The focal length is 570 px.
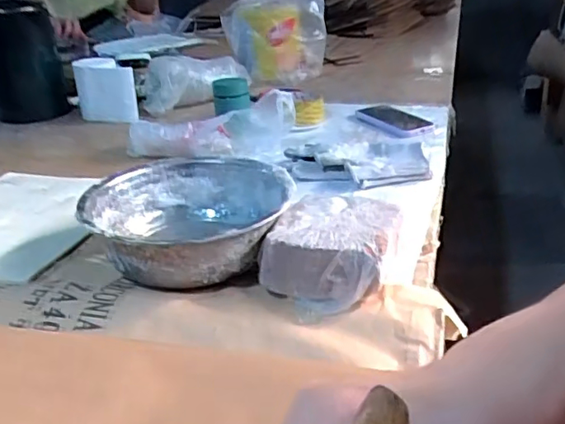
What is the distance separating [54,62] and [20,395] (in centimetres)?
97.3

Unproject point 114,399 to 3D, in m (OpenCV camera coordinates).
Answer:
(-0.121, 0.135, 0.412)

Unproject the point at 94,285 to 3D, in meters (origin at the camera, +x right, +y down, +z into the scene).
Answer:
(-0.189, 0.074, 0.576)

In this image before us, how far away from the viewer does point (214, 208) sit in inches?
28.43

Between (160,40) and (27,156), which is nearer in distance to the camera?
(27,156)

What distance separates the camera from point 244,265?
567 millimetres

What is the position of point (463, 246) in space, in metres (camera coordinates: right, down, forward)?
(0.622, 0.117, 1.946)

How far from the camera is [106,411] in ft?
1.319

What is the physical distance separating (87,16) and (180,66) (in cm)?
146.4

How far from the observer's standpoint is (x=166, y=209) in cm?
71.0

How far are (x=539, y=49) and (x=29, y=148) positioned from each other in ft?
6.419

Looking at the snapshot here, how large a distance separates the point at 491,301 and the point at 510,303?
90 millimetres

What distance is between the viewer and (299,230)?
0.546m

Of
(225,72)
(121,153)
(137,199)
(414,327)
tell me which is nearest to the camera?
(414,327)

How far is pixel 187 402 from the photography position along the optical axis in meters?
0.407

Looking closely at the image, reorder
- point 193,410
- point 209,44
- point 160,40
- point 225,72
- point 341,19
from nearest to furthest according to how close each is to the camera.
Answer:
point 193,410 → point 225,72 → point 209,44 → point 160,40 → point 341,19

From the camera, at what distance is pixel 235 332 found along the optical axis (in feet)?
1.607

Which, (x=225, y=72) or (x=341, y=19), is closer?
(x=225, y=72)

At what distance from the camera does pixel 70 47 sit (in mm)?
1440

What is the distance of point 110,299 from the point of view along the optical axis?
553 mm

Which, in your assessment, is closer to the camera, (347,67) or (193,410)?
(193,410)

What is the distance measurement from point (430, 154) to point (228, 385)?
0.567 metres

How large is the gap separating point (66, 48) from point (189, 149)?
0.694m
